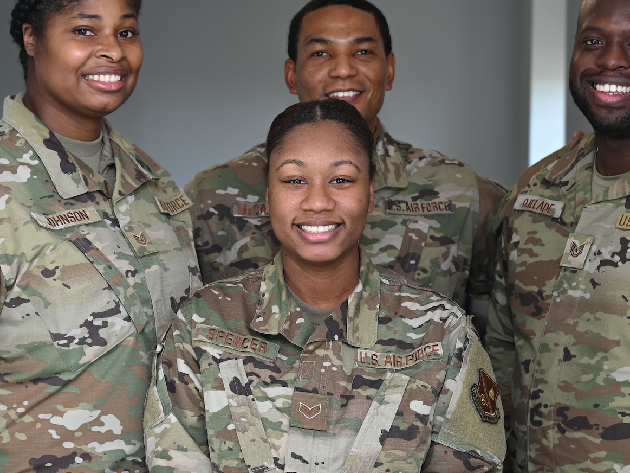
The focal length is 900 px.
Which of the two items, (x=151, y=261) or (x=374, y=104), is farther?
(x=374, y=104)

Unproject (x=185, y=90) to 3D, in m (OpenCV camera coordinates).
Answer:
(-1.09, -1.23, 7.55)

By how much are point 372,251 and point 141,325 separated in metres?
0.73

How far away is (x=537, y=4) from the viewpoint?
6.78 metres

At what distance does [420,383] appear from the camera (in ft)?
5.21

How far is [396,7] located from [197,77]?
5.81ft

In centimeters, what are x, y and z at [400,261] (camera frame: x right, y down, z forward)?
(22, 6, 228)

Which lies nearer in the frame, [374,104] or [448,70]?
[374,104]

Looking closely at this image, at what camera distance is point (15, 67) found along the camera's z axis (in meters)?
7.47

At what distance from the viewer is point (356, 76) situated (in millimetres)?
2217

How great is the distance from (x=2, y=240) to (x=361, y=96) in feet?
3.23

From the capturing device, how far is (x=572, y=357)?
6.32ft

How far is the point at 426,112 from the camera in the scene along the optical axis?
7538 mm

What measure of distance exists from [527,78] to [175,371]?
5.89m

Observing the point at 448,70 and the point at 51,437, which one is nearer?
the point at 51,437

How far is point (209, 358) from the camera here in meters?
1.60

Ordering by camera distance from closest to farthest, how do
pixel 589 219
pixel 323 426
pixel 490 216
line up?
pixel 323 426, pixel 589 219, pixel 490 216

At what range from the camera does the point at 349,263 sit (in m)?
1.71

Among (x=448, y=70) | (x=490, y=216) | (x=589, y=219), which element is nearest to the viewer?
(x=589, y=219)

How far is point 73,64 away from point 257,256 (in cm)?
74

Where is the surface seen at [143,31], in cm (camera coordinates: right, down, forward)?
(-143, -171, 752)

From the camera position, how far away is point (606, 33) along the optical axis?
193 cm

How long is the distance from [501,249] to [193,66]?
5.69 metres
